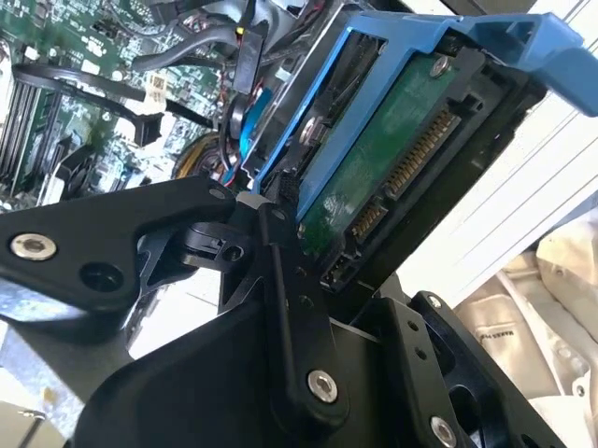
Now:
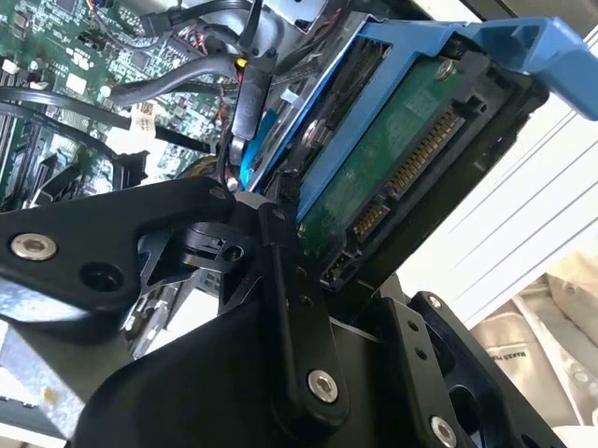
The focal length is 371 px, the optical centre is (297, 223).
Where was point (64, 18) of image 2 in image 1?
[81, 9]
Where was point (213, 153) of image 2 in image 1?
[215, 129]
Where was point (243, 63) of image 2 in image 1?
[241, 31]
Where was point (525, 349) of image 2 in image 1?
[513, 328]
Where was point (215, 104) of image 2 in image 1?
[216, 87]
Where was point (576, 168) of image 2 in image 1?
[551, 147]
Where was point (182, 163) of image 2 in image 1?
[187, 143]
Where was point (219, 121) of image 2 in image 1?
[220, 103]
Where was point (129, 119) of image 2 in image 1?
[143, 91]
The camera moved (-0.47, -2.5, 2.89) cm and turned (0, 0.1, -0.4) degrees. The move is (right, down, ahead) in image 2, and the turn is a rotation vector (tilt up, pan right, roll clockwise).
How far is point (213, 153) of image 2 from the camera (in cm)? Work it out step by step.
In image 1: (215, 129)
Lens distortion: small
With the camera's turn undone = (215, 129) rotated by (0, -0.1, 0.4) degrees = (215, 128)
Shift in y = 128 − 153 = -25 px
Pixels from centre = 128 − 223 = -95 px
Depth = (focal length × move down − pixels from centre × move ahead) / shift = (371 × (-2.5) − (-95) × 2.89) / (-25) = (-927.5 − (-274.55)) / (-25) = -652.95 / (-25) = 26.1 cm
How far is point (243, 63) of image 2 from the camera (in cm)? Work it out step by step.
In image 1: (241, 31)
Lens distortion: small
With the camera's turn undone = (241, 31) rotated by (0, -0.1, 0.4) degrees = (242, 31)
Shift in y = 31 − 63 = -32 px
Pixels from centre = 31 − 223 = -192 px
Depth = (focal length × move down − pixels from centre × move ahead) / shift = (371 × (-2.5) − (-192) × 2.89) / (-32) = (-927.5 − (-554.88)) / (-32) = -372.62 / (-32) = 11.6 cm
